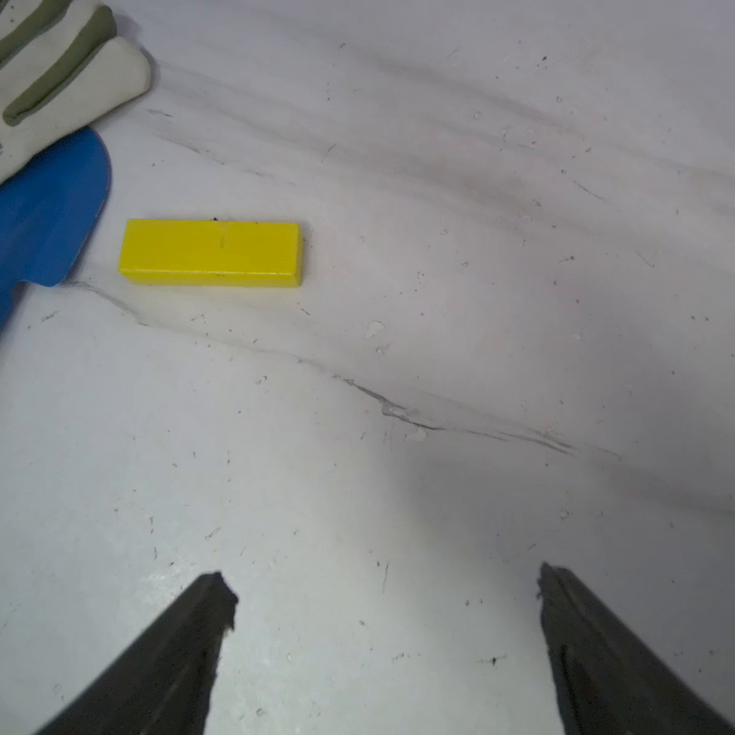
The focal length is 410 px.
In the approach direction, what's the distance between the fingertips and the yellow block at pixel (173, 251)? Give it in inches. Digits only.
6.1

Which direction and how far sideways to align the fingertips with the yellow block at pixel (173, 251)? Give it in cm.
left: 11.1

